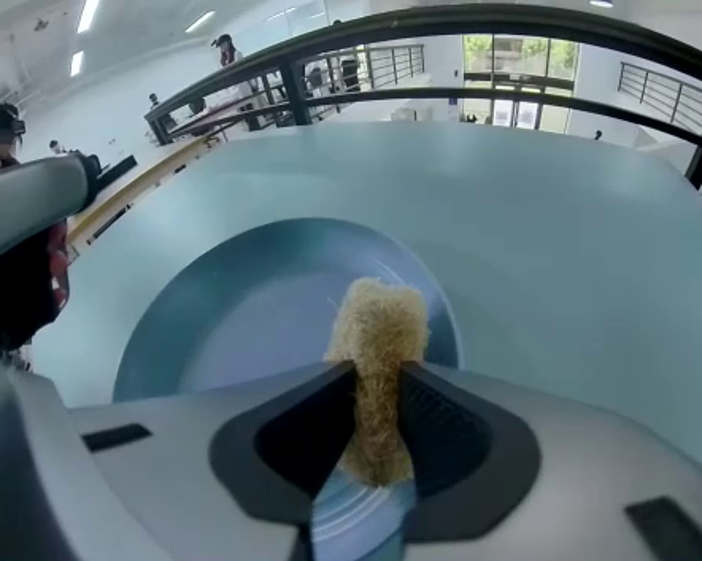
Q1. Where in the image can you see the plate? It may not be in the frame, in which case answer "null".
A1. (237, 313)

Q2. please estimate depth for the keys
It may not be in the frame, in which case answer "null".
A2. null

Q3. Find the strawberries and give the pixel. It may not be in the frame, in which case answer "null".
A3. null

Q4. Looking at this photo, what's the depth of the spot at (270, 188)?
A4. roughly 36.1 cm

Q5. Tell me how far into the scene the sponge sits, measured from the camera. It may not be in the frame, in which case answer "null".
A5. roughly 10.5 cm

